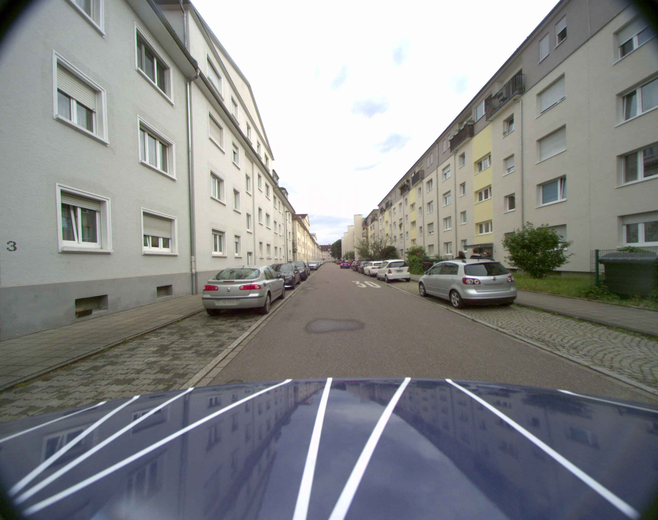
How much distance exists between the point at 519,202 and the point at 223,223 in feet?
63.3

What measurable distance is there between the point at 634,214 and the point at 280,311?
15.2 metres

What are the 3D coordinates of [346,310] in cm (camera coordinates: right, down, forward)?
(53, 161, 772)

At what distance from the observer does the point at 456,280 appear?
744 centimetres

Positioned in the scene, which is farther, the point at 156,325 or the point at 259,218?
the point at 259,218

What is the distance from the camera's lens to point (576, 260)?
1221 centimetres

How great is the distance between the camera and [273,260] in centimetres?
2521

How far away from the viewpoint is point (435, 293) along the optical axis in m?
8.68

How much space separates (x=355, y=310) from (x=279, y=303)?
329cm

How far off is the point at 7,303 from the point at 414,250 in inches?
1087

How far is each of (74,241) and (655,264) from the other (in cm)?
1477

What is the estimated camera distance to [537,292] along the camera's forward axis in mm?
8925

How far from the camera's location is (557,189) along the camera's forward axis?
44.2ft

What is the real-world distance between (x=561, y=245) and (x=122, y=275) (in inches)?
708

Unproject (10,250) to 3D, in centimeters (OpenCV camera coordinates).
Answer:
(-636, -23, 459)

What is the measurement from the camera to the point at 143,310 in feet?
25.3

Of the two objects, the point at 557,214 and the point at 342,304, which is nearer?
the point at 342,304

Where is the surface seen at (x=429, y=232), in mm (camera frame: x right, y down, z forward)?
(12970, -3991, 30282)

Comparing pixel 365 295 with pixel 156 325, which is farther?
pixel 365 295

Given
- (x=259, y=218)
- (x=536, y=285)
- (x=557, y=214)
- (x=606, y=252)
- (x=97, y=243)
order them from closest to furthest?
(x=97, y=243) → (x=536, y=285) → (x=606, y=252) → (x=557, y=214) → (x=259, y=218)

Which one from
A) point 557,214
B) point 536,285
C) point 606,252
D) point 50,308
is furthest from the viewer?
point 557,214

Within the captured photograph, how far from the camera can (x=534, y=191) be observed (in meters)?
14.5

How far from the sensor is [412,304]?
8.96 m
